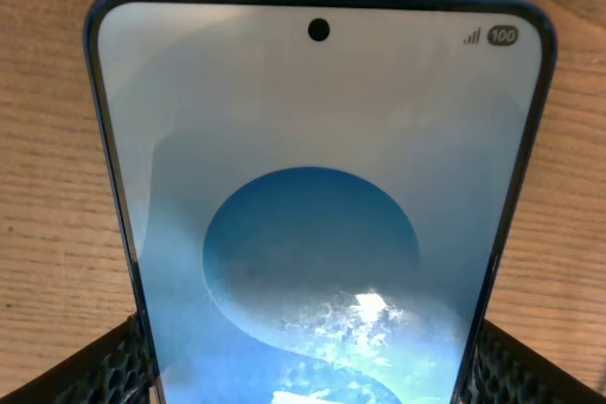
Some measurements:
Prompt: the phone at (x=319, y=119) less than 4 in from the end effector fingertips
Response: Yes

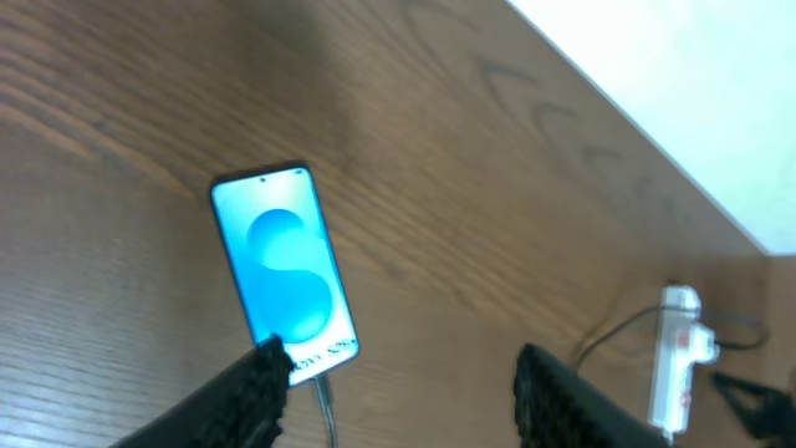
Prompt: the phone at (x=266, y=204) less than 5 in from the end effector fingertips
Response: No

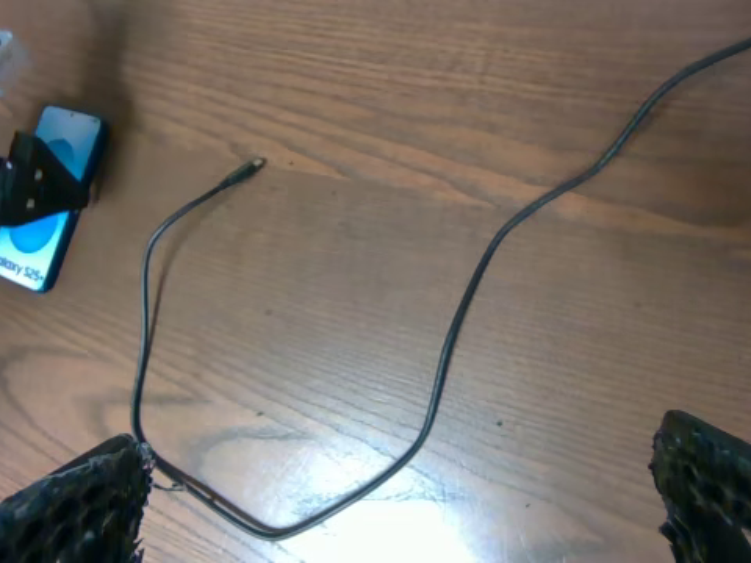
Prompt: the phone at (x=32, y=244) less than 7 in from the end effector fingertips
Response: No

